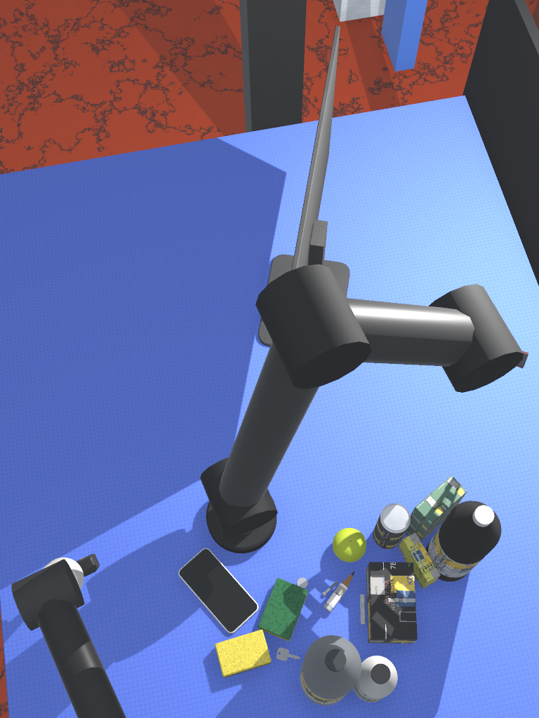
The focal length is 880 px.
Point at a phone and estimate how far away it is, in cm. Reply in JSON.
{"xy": [218, 590], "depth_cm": 160.2}
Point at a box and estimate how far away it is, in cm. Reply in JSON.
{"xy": [391, 603], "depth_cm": 153.3}
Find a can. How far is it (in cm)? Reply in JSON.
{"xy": [391, 526], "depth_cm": 152.2}
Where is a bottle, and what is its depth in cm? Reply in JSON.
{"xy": [376, 679], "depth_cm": 138.2}
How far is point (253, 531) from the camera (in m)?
1.620
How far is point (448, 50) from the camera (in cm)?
321.4
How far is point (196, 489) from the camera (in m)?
1.690
